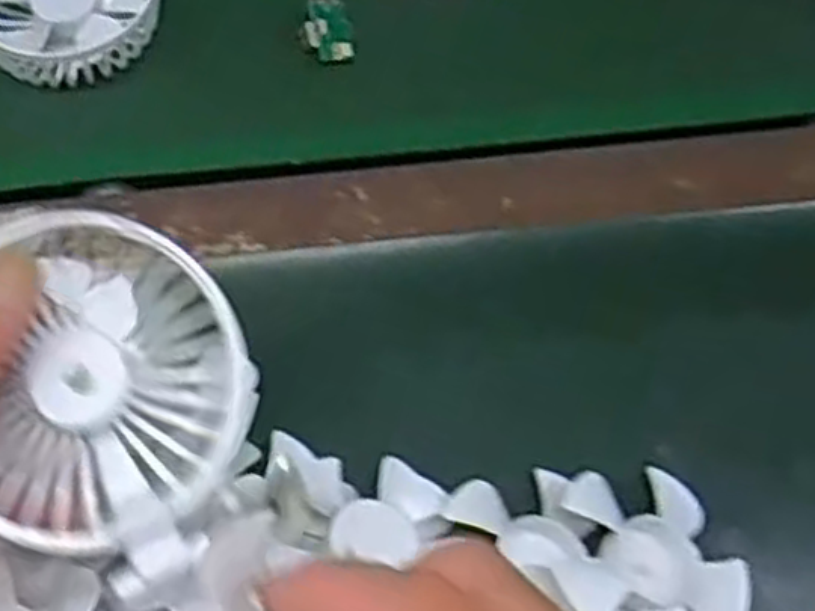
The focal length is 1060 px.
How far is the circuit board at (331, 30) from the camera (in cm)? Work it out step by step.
Edge pixels: (328, 0), (328, 64)
Physical span ≈ 3.1 cm
Span in the image = 64 - 0 = 64 px
Depth = focal length × physical span / span in the image = 1060 × 3.1 / 64 = 51.3 cm
